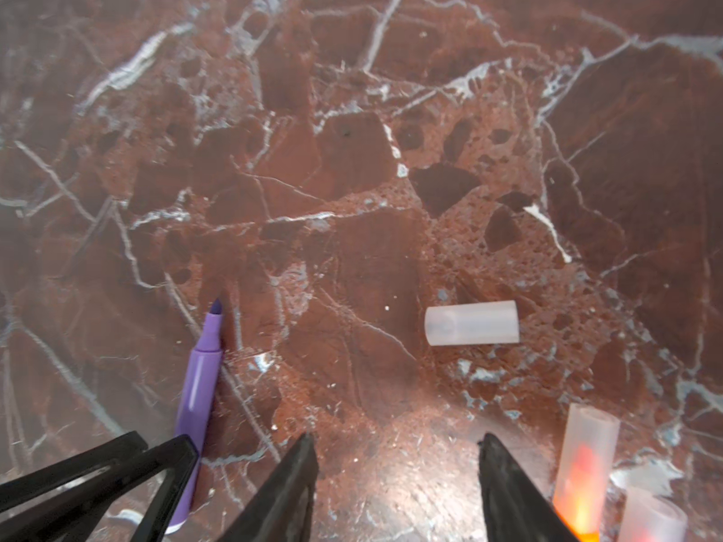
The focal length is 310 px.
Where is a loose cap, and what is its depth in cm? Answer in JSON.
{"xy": [472, 323], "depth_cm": 12.2}
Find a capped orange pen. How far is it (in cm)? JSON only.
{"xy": [583, 464], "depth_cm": 10.9}
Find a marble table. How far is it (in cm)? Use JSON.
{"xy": [674, 188], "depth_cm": 11.2}
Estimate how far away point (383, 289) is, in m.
0.147
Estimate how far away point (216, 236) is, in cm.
18.5
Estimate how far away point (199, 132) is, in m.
0.195
